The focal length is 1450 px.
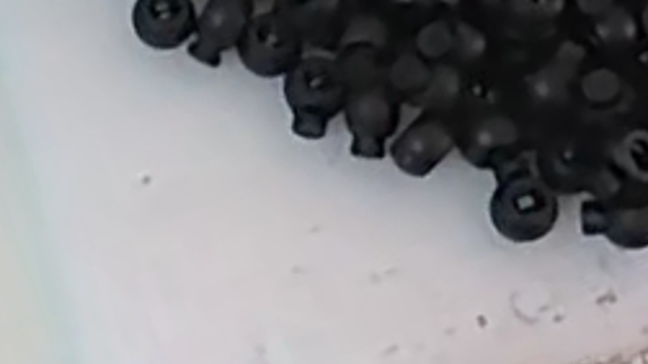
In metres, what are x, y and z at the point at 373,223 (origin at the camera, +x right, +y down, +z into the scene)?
(0.013, 0.011, 0.399)

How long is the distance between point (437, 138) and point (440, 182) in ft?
0.046

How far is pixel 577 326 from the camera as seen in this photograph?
1.311 feet

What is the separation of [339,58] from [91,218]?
0.265 feet

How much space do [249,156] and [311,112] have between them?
0.82 inches

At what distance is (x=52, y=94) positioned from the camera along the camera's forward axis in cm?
40.4

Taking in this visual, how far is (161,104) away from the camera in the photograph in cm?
40.5

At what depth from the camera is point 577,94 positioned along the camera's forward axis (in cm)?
39.6

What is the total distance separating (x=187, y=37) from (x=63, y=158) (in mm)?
49

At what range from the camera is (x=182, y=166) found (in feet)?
1.310

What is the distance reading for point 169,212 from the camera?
39.5cm

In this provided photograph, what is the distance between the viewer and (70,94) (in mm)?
404

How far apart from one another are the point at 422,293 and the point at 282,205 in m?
0.044

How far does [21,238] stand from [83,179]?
0.024m

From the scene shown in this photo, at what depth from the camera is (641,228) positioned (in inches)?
15.81

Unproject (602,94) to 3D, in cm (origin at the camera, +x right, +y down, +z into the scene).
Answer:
(7.3, -2.3, 39.3)

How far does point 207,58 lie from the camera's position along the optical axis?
0.410 metres

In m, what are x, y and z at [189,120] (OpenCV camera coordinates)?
(-0.037, -0.017, 0.404)
